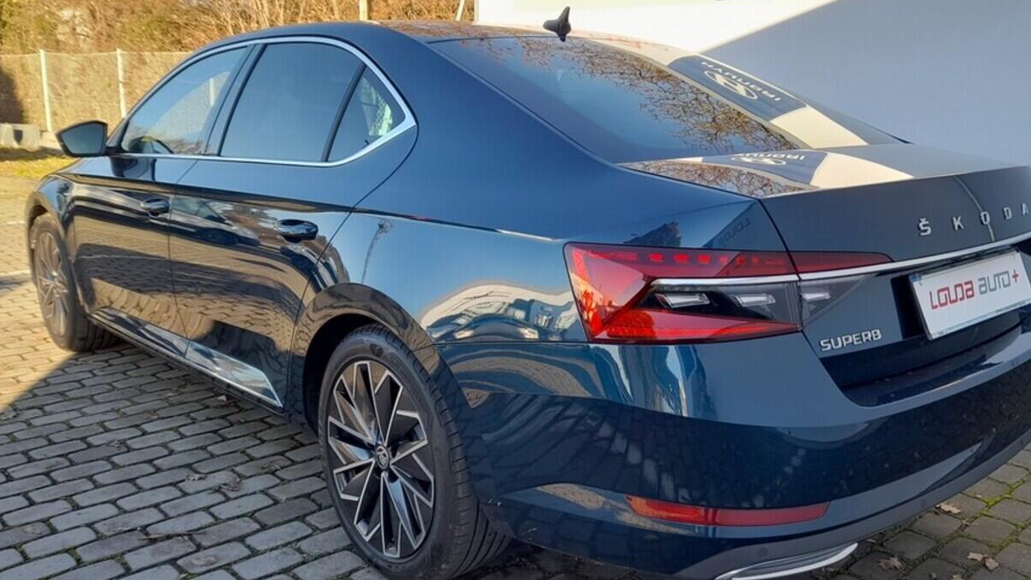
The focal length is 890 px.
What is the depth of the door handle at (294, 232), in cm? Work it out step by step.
Edge pixels: (276, 229), (318, 232)
Actual size ≈ 10.4 cm
Size in the image = √((318 − 276)² + (232 − 229)²) = 42 px
Depth = focal length × actual size ÷ size in the image = 890 × 10.4 ÷ 42 = 220.4 cm
